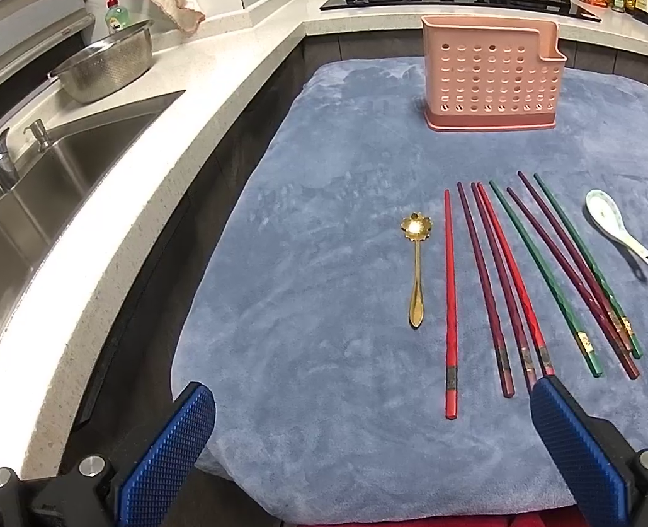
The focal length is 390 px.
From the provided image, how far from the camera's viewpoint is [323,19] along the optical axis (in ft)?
2.58

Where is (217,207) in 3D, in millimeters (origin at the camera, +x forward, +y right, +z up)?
(539, -154, 80)

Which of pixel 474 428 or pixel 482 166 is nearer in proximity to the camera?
pixel 474 428

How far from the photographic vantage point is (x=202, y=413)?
0.11m

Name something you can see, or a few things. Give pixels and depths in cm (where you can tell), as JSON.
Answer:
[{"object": "blue cloth", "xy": [306, 249], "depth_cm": 37.4}, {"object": "pink perforated utensil holder", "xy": [492, 76], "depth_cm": 40.1}, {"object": "white ceramic spoon", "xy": [618, 224], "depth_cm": 30.9}, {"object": "steel sink", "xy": [10, 237]}, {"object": "gold spoon", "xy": [416, 268], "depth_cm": 33.6}, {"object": "metal bowl", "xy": [108, 60], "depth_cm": 65.0}]

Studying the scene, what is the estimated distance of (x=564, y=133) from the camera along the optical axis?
1.430ft

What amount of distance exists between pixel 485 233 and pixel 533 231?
0.165 feet

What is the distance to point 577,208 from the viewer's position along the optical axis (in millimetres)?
346

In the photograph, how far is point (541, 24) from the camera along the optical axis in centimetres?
38.4

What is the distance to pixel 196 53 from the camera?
75.9 cm

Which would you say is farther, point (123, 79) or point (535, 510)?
point (123, 79)

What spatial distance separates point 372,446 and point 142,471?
204 millimetres

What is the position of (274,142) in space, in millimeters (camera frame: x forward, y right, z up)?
(523, -71, 169)

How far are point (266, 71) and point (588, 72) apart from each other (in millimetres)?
625

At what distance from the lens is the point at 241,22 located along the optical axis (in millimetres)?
814

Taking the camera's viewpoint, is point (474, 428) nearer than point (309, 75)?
Yes

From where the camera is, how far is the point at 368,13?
77.3 cm

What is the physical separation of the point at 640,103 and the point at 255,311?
71.3cm
